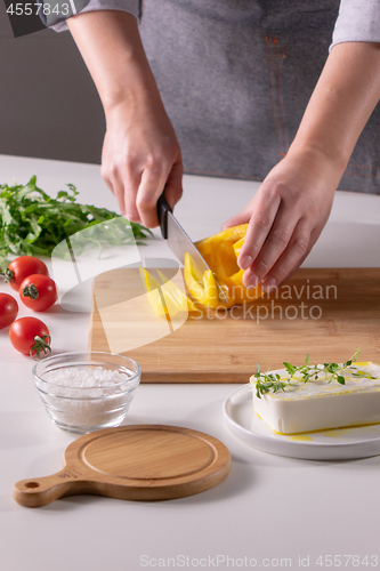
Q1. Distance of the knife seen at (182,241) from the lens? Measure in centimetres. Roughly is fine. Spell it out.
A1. Ninety-two centimetres

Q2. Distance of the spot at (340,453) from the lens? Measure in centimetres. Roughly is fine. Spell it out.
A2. Sixty-five centimetres

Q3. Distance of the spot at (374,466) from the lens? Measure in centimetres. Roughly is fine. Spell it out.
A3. Sixty-five centimetres

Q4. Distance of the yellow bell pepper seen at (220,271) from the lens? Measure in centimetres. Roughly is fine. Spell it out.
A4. Ninety-two centimetres

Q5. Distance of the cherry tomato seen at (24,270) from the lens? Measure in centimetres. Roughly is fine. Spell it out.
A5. Ninety-six centimetres

